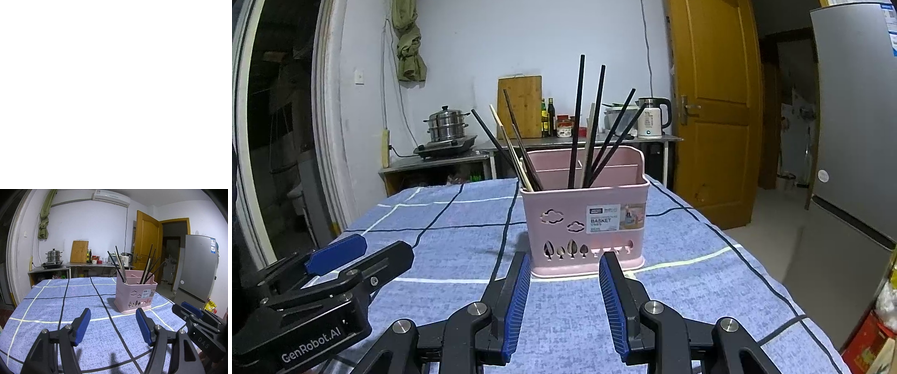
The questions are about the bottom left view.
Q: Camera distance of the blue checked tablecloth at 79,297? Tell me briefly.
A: It's about 373 millimetres away.
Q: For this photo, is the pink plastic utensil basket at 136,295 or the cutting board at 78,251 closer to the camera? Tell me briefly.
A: The nearer one is the pink plastic utensil basket.
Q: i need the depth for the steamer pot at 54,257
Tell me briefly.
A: The depth is 1108 millimetres.
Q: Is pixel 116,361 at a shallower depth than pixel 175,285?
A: yes
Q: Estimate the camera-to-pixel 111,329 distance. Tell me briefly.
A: Maybe 225 millimetres.
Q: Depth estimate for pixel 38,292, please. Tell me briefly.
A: Approximately 351 millimetres.
